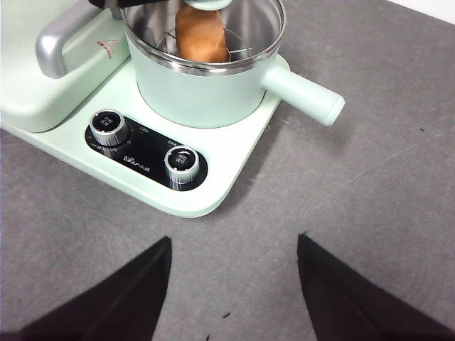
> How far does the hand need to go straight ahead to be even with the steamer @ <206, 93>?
209 millimetres
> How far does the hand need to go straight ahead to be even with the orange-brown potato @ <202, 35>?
227 millimetres
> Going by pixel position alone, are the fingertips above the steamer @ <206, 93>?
no
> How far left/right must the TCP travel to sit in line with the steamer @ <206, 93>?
left: 26 millimetres
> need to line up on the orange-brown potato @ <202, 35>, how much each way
left: 30 millimetres; up: 81 millimetres
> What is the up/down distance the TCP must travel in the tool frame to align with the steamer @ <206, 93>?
up: 29 millimetres
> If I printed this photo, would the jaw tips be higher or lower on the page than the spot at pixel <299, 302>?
higher
